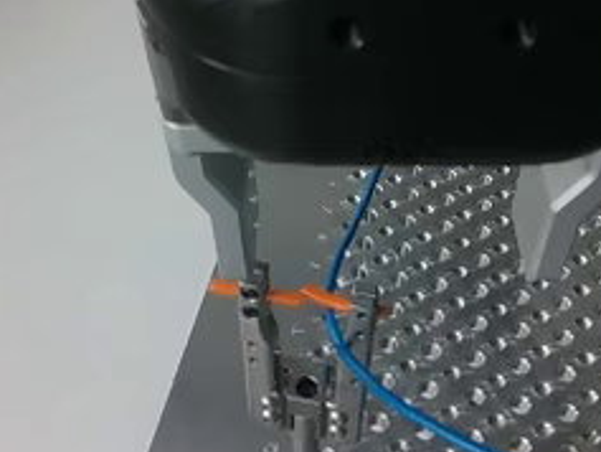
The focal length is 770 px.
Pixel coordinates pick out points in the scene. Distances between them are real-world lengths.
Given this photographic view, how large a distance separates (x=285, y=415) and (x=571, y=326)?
0.203 metres

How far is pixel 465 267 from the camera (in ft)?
1.270

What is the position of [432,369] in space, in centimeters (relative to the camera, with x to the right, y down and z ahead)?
(6.0, 6.5, 34.7)

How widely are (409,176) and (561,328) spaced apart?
0.397 feet

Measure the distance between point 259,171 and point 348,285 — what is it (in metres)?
0.095

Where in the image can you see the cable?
(333, 318)

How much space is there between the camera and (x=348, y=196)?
0.422 metres

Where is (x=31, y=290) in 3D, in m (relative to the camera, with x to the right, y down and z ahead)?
(-0.155, 0.037, 0.453)

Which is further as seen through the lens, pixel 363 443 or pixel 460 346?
pixel 460 346

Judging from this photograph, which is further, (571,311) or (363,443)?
(571,311)

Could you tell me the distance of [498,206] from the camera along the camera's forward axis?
1.362 ft

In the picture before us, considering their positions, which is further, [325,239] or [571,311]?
[325,239]

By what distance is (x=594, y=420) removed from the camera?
1.082 ft

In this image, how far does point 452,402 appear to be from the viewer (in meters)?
0.336

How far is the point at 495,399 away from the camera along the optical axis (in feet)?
1.103

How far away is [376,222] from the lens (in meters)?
0.408

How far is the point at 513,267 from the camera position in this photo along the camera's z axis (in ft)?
1.267

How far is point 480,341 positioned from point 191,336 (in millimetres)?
135
